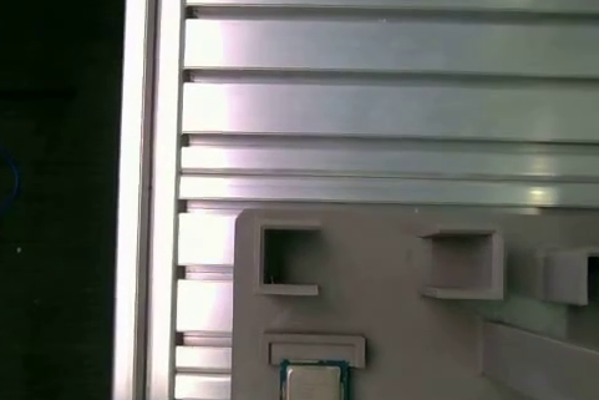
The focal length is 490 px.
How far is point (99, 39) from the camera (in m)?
1.18
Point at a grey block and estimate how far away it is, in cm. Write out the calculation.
Position in the image: (295, 347)
Endpoints: (263, 348), (365, 352)
Apparent span = sqrt((365 - 263)**2 + (352 - 348)**2) = 102 px
Actual span ~ 5.7 cm
Distance from the camera = focal length * actual span / apparent span = 490 * 5.7 / 102 = 27.4 cm
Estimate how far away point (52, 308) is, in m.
1.16
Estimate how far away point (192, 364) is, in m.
0.29
